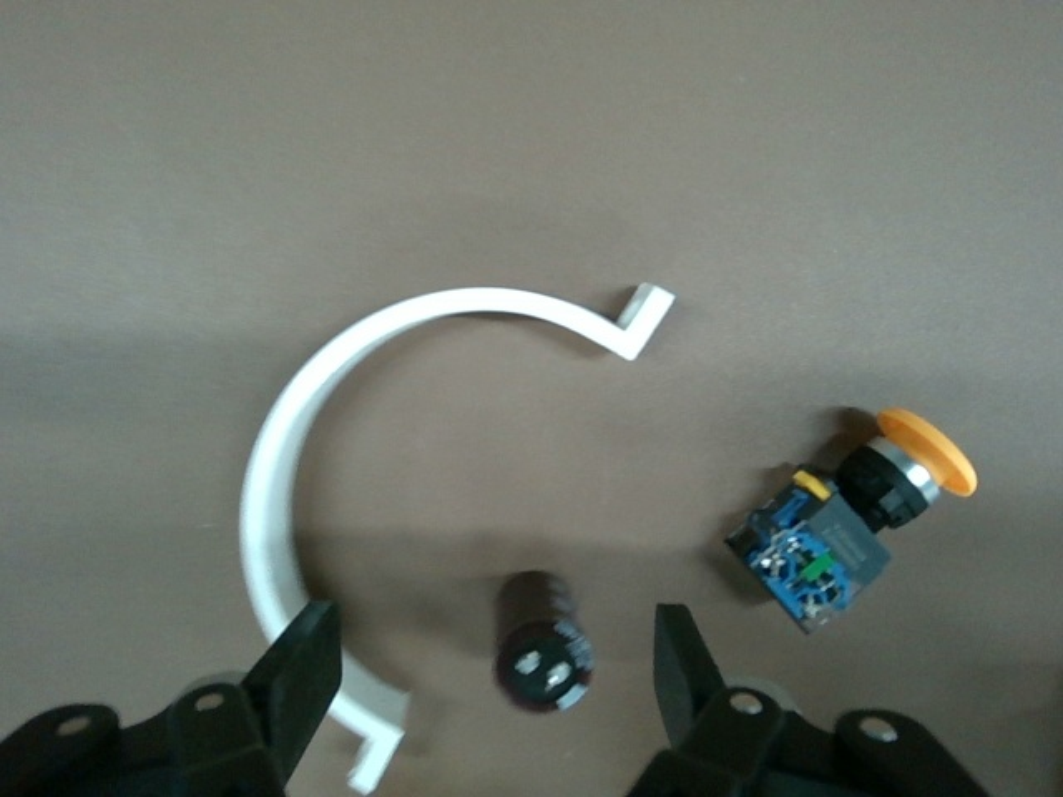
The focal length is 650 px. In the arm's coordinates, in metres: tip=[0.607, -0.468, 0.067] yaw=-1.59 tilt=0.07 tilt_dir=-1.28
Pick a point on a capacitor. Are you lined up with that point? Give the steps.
Capacitor: pixel (543, 663)
Where the gripper would land: (496, 564)
Error right in the image ≈ 0.014 m
Error up in the image ≈ -0.016 m
Image right, in the arm's axes = (cos(yaw), sin(yaw)) = (cos(-1.59), sin(-1.59)) = (-0.019, -1.000)
Image up, in the arm's axes = (-sin(yaw), cos(yaw)) = (1.000, -0.019)
Move = error right × image right + error up × image up = 0.014 × (-0.019, -1.000) + (-0.016) × (1.000, -0.019) = (-0.016, -0.014) m
Target = tip + move = (0.607, -0.468) + (-0.016, -0.014) = (0.591, -0.482) m
Distance to move = √((-0.016)² + (-0.014)²) = 0.021 m
Lined up (within 0.02 m)? 0.021 ≥ 0.02, so no
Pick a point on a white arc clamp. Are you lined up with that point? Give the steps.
White arc clamp: pixel (367, 706)
Where the gripper would land: (496, 564)
Error right in the image ≈ -0.043 m
Error up in the image ≈ -0.041 m
Image right, in the arm's axes = (cos(yaw), sin(yaw)) = (cos(-1.59), sin(-1.59)) = (-0.019, -1.000)
Image up, in the arm's axes = (-sin(yaw), cos(yaw)) = (1.000, -0.019)
Move = error right × image right + error up × image up = -0.043 × (-0.019, -1.000) + (-0.041) × (1.000, -0.019) = (-0.040, 0.044) m
Target = tip + move = (0.607, -0.468) + (-0.040, 0.044) = (0.567, -0.424) m
Distance to move = √((-0.040)² + 0.044²) = 0.059 m
Lined up (within 0.02 m)? 0.059 ≥ 0.02, so no
